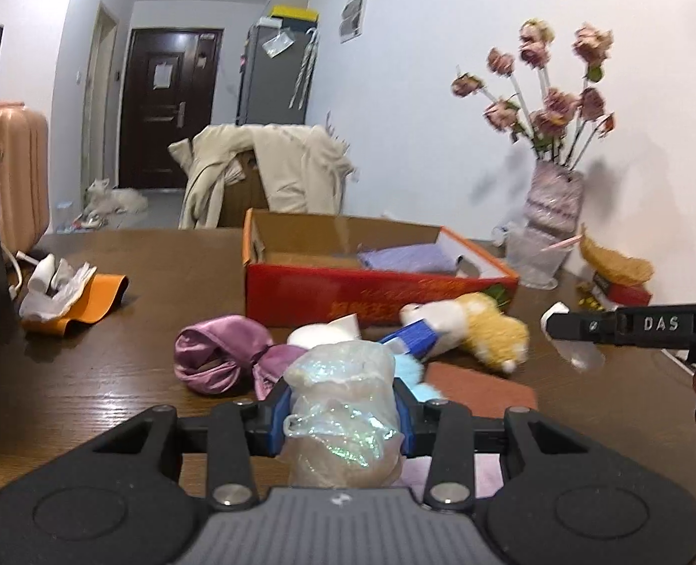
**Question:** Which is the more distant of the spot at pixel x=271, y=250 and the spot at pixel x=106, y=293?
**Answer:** The spot at pixel x=271, y=250.

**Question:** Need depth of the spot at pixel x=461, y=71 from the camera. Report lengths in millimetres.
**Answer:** Approximately 1138 mm.

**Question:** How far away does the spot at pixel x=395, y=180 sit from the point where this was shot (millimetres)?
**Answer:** Approximately 1612 mm.

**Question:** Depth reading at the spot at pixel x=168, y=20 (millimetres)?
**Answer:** Approximately 3275 mm.

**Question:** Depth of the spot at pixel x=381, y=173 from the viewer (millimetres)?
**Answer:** Approximately 1729 mm.

